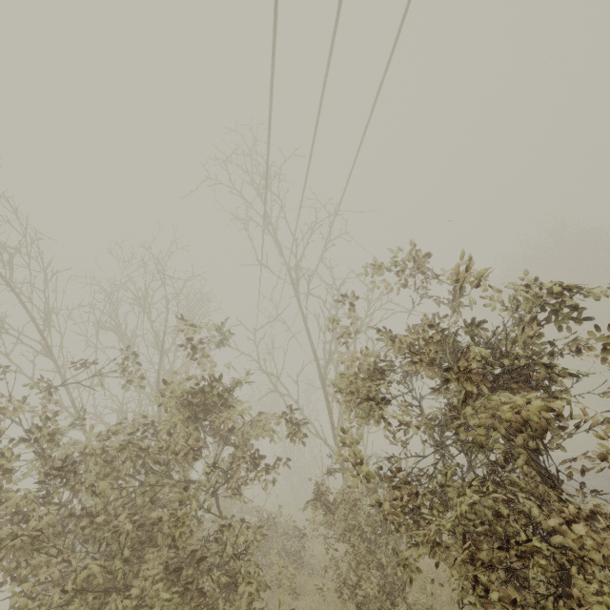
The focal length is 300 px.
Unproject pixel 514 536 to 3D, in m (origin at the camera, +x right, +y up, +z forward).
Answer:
(1.88, -2.08, 2.74)

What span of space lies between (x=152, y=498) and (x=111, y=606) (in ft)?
3.66

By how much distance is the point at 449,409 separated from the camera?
10.7ft

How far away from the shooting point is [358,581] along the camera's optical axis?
5266mm

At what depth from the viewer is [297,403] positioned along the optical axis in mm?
8969

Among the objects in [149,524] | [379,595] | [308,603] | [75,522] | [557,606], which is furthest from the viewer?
[308,603]

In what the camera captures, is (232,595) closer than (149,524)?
No

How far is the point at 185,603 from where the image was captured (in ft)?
12.9

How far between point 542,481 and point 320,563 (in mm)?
8946

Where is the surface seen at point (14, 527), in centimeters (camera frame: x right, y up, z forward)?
(-309, -237, 324)

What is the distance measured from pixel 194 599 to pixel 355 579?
2.81m

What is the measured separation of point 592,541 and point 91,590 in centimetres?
548

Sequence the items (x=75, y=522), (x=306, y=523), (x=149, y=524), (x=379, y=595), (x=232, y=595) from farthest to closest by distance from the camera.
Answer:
(x=306, y=523)
(x=379, y=595)
(x=232, y=595)
(x=75, y=522)
(x=149, y=524)

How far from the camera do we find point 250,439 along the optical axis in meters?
5.54

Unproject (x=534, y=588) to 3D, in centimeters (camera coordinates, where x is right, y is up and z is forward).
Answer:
(236, -292, 314)

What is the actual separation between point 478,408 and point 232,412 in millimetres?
3159

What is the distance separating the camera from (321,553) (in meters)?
9.78

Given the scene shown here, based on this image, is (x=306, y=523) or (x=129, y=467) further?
(x=306, y=523)

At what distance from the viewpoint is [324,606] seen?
6988mm

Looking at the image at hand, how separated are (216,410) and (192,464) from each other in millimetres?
1145

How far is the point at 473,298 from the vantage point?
7.20 feet

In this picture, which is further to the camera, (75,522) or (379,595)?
(379,595)

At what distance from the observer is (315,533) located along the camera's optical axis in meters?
11.7
